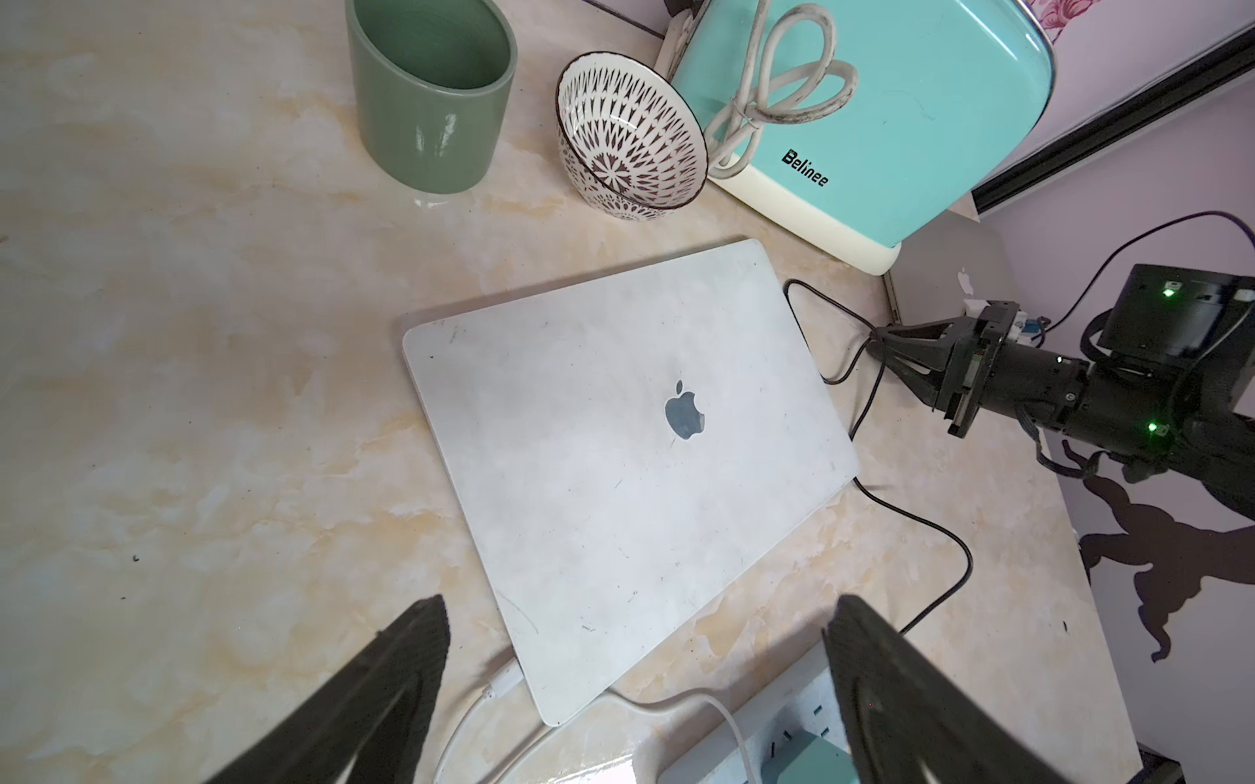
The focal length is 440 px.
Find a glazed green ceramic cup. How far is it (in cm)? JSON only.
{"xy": [433, 53], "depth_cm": 26.2}
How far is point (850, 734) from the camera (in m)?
0.09
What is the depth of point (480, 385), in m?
0.25
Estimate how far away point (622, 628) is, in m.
0.25
